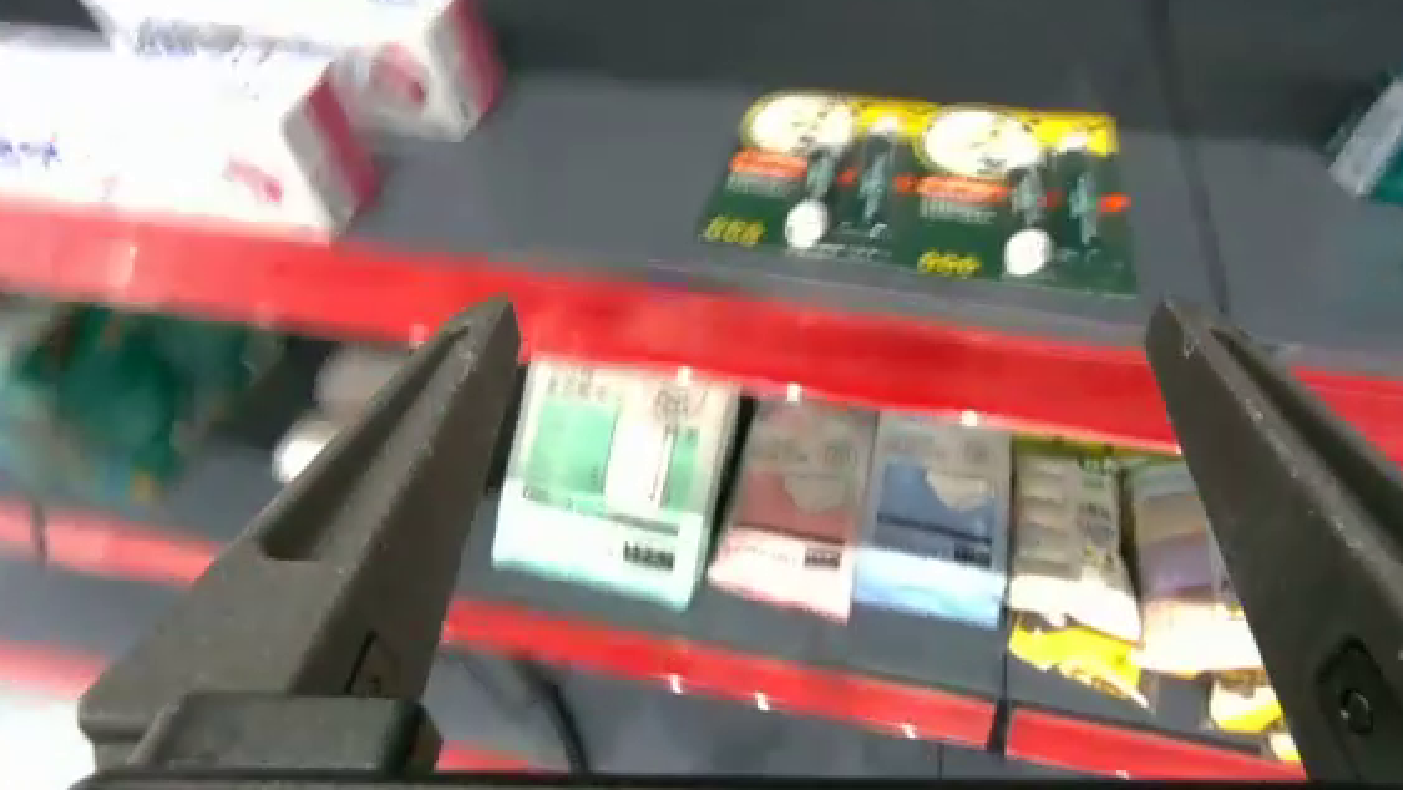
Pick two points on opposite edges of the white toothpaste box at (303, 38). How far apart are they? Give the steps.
Physical span ≈ 19.5 cm
Edge pixels: (94, 15), (498, 61)
Apparent span = √((498 - 94)² + (61 - 15)²) = 407 px
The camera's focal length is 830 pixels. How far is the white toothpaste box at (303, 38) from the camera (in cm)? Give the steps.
Distance from the camera = focal length · physical span / apparent span = 830 · 19.5 / 407 = 39.8 cm
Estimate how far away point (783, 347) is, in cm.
33.4
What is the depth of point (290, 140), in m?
0.33
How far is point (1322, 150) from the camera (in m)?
0.39
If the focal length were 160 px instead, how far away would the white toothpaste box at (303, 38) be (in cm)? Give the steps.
Distance from the camera = focal length · physical span / apparent span = 160 · 19.5 / 407 = 7.7 cm
